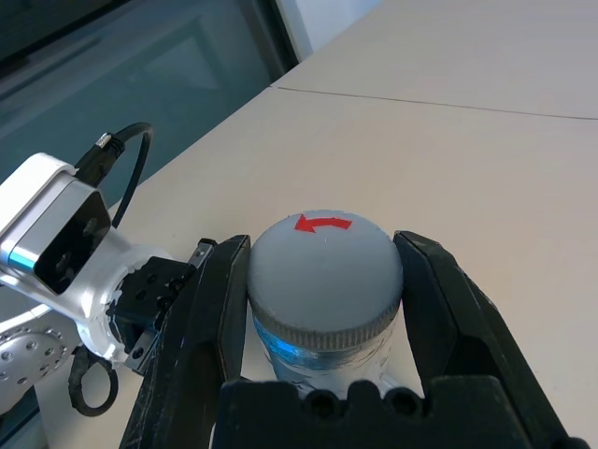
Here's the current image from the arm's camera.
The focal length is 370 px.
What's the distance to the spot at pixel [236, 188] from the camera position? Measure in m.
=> 0.528m.
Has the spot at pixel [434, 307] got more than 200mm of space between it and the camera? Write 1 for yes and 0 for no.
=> 0
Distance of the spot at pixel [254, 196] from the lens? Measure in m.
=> 0.496m.
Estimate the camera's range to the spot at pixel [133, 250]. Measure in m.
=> 0.224m.
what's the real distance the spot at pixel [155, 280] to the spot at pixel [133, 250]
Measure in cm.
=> 3.0cm.
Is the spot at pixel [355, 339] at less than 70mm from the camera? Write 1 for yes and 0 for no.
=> 0
